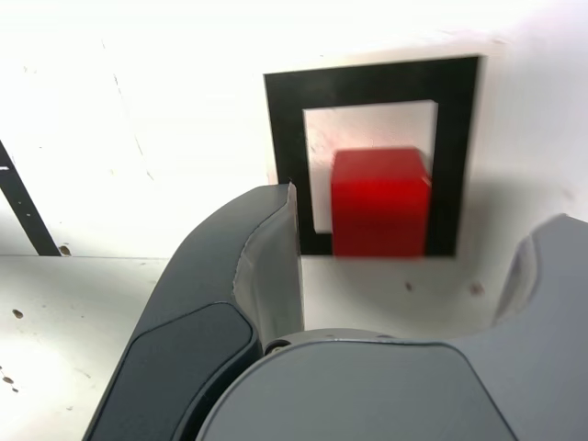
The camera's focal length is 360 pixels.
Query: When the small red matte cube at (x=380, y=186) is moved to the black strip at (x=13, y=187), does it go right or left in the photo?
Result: Left
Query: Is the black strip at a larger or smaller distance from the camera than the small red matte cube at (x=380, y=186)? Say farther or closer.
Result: Farther
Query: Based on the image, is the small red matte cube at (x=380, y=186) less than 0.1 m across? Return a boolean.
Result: True
